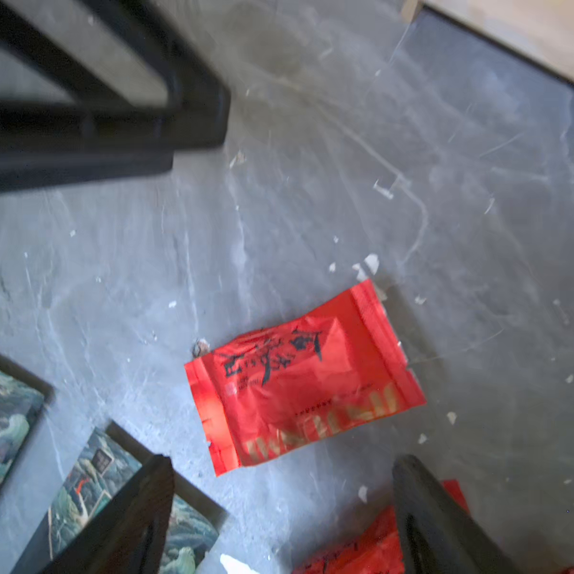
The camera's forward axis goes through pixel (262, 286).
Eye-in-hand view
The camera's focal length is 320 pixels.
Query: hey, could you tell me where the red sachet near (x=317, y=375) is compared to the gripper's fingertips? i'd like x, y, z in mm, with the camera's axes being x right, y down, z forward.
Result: (18, -14, 52)
